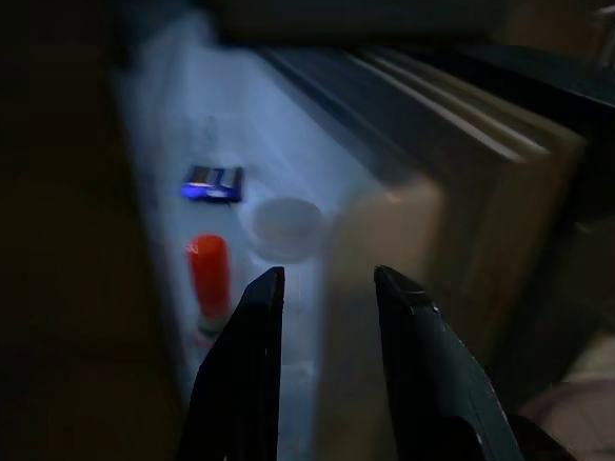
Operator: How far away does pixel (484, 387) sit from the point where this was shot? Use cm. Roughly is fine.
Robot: 7 centimetres.
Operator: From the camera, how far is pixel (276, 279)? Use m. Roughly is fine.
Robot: 0.10 metres.
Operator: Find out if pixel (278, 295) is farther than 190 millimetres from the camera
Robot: No.
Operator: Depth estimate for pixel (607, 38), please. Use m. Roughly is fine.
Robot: 0.93 metres.
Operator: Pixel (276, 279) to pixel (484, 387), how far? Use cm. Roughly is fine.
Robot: 5 centimetres.
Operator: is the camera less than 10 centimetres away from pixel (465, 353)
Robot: Yes.
